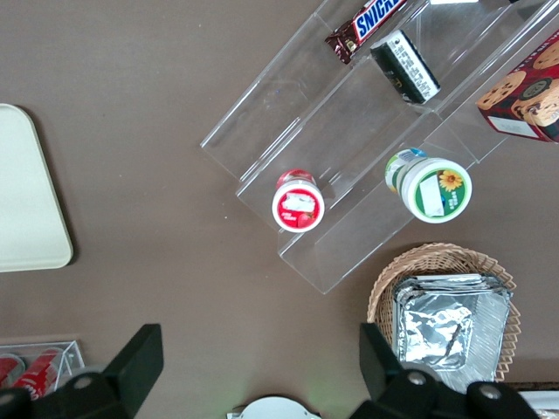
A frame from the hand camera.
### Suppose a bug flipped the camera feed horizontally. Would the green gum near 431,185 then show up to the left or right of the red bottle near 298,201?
Left.

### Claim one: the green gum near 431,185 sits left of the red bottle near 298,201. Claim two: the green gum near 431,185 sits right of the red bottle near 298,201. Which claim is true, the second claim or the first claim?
The second claim.

